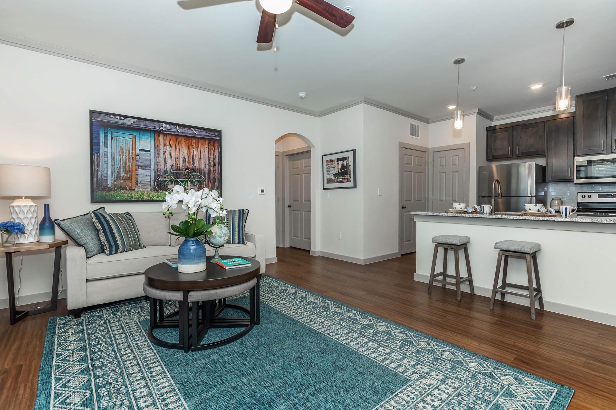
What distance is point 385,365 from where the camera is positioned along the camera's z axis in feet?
6.31

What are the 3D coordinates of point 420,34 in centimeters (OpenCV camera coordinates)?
(110, -168, 300)

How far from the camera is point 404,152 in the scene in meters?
5.66

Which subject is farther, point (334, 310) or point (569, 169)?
point (569, 169)

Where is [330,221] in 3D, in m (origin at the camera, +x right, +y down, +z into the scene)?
(0.41, 0.29, 5.49)

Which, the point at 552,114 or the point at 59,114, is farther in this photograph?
the point at 552,114

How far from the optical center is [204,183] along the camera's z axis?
13.6ft

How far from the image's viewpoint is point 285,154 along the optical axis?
6637 mm

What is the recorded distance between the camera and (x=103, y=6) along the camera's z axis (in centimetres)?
255

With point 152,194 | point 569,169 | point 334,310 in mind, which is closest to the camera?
point 334,310

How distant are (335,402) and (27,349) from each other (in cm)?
219

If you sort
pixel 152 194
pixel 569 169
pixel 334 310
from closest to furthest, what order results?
pixel 334 310
pixel 152 194
pixel 569 169

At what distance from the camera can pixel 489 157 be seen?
576cm

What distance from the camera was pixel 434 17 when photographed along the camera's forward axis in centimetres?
271

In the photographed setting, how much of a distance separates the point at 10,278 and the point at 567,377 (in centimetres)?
423

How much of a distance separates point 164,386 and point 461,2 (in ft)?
11.4

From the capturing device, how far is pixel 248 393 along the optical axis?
167 centimetres

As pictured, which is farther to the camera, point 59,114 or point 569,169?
point 569,169

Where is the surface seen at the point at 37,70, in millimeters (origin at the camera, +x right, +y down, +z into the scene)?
(-2769, -1380, 3115)

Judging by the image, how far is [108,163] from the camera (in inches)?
137

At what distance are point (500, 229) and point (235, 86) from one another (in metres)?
3.84

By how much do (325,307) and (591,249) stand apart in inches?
94.4

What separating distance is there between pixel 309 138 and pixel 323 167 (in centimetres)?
57
